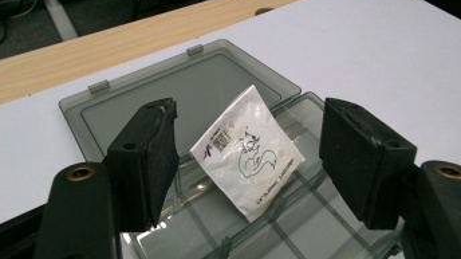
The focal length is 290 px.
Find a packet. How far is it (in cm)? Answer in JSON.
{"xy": [245, 152], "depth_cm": 22.9}
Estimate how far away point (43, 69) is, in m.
0.339
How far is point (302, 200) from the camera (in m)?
0.245
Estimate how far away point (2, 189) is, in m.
0.227
